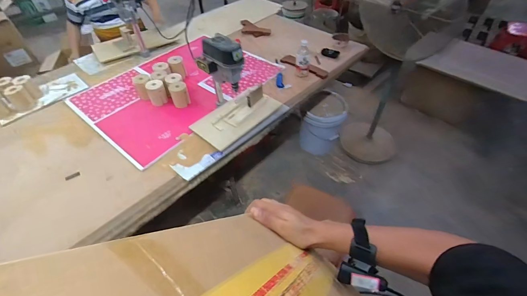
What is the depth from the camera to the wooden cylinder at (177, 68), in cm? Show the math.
Edges: (178, 55), (184, 79)
Real span parallel to the image plane ≈ 13.2 cm
Span in pixels = √((184 − 178)² + (79 − 55)²) = 25 px
Focal length ≈ 260 px
Depth = focal length × real span / span in pixels = 260 × 13.2 / 25 = 137.3 cm
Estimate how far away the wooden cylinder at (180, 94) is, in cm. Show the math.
Edges: (176, 82), (183, 108)
Real span parallel to the image plane ≈ 13.2 cm
Span in pixels = √((183 − 176)² + (108 − 82)²) = 27 px
Depth = focal length × real span / span in pixels = 260 × 13.2 / 27 = 127.1 cm
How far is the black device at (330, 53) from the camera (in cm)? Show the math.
Edges: (321, 51), (339, 55)
Real span parallel to the image plane ≈ 11.2 cm
Span in pixels = √((339 − 321)² + (55 − 51)²) = 18 px
Depth = focal length × real span / span in pixels = 260 × 11.2 / 18 = 161.8 cm
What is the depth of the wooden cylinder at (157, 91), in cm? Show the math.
Edges: (151, 79), (161, 106)
Real span parallel to the image plane ≈ 13.6 cm
Span in pixels = √((161 − 151)² + (106 − 79)²) = 29 px
Depth = focal length × real span / span in pixels = 260 × 13.6 / 29 = 121.9 cm
